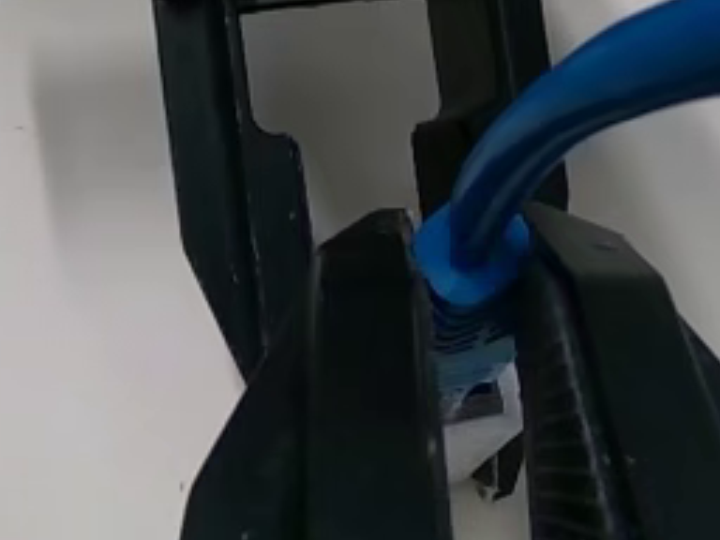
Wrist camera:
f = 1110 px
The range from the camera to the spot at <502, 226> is 3 in.
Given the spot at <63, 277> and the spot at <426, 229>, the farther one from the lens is the spot at <63, 277>.
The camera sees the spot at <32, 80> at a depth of 7 in.
